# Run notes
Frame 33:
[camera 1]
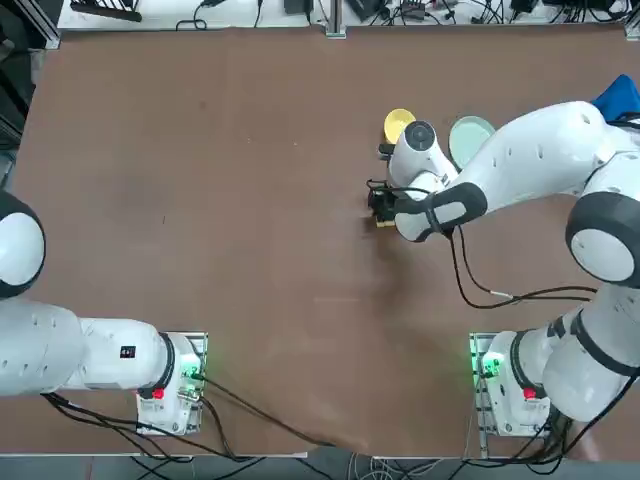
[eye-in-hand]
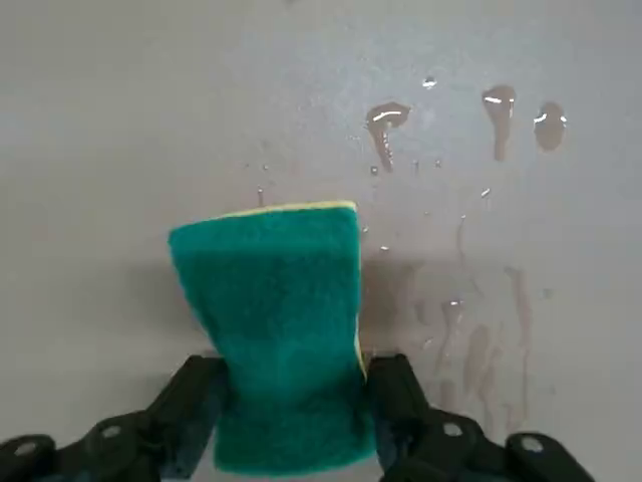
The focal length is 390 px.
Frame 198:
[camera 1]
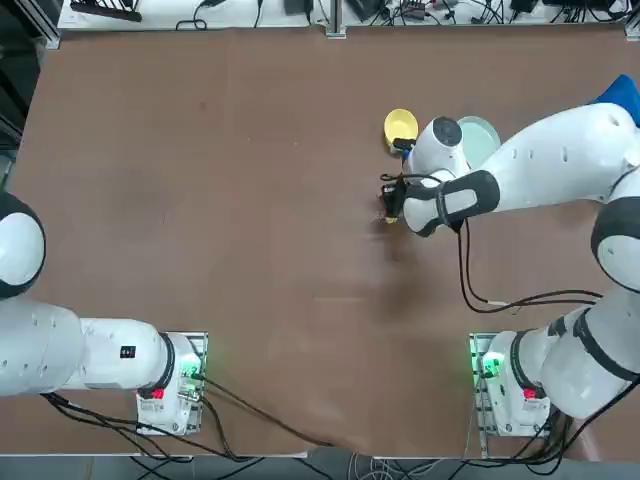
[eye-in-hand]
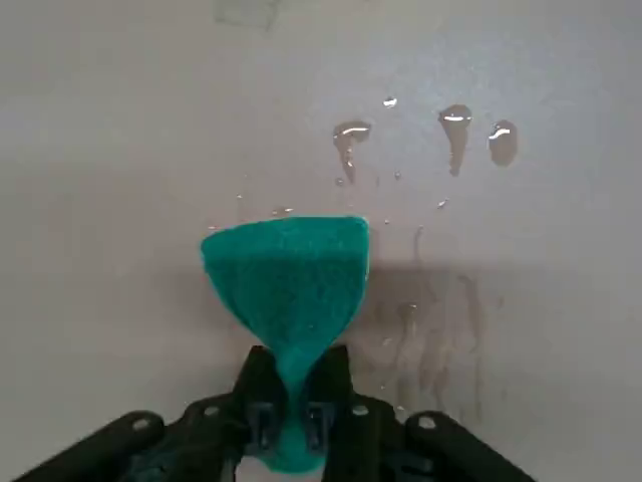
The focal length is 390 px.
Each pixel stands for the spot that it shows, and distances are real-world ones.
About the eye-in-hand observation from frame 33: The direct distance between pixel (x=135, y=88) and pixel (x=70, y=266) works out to 84 mm.
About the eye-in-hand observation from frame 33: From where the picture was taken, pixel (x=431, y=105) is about 157 mm away.
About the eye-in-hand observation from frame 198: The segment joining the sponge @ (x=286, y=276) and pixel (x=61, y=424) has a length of 189 mm.
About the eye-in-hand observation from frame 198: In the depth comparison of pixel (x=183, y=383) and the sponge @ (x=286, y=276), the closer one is the sponge @ (x=286, y=276).
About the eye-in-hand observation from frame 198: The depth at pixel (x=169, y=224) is 194 mm.
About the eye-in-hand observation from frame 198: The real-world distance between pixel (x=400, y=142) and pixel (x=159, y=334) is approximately 154 mm.
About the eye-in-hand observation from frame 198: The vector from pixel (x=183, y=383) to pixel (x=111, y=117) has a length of 140 mm.
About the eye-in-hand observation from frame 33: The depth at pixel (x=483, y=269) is 163 mm.
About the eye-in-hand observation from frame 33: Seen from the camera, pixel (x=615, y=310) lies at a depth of 162 mm.
